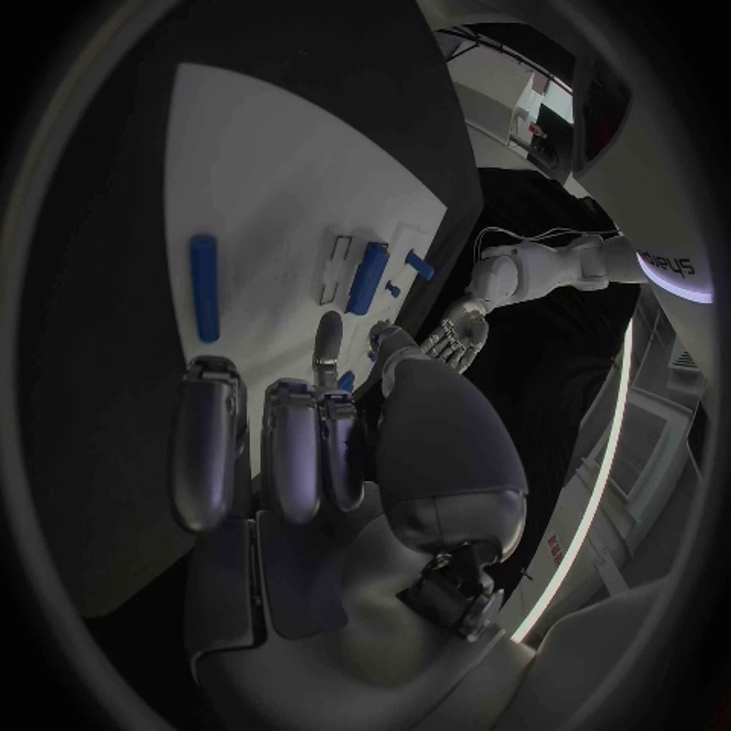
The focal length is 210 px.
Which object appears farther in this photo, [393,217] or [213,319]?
[393,217]

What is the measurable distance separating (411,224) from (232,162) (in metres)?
0.241

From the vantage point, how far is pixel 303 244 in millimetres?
137

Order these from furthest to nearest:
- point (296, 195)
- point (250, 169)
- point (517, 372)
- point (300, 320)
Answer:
1. point (517, 372)
2. point (300, 320)
3. point (296, 195)
4. point (250, 169)

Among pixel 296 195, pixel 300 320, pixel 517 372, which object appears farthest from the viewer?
pixel 517 372

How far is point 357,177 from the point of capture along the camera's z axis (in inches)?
5.38

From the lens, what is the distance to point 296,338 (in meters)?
0.193

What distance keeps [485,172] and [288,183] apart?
158.0 cm

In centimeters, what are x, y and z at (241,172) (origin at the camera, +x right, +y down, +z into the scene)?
(-5.9, -7.6, 7.4)

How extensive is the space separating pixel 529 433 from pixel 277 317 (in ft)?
3.578

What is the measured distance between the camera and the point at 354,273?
20.6 cm

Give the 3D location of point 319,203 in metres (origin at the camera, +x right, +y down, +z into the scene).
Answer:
(-0.029, -0.091, 0.125)

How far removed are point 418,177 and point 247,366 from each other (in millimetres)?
243

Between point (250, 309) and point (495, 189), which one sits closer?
point (250, 309)

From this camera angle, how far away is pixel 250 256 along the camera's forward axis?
10.9 cm

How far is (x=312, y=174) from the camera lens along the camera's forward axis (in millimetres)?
108

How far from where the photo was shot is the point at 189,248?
7.5 cm

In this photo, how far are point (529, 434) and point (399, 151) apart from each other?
106.1cm

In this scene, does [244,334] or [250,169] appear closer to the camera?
[250,169]

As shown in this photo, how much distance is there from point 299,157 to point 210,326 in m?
0.095

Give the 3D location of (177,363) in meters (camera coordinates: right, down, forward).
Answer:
(-0.125, -0.001, 0.107)

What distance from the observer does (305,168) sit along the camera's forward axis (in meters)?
0.101

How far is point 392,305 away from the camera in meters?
0.382
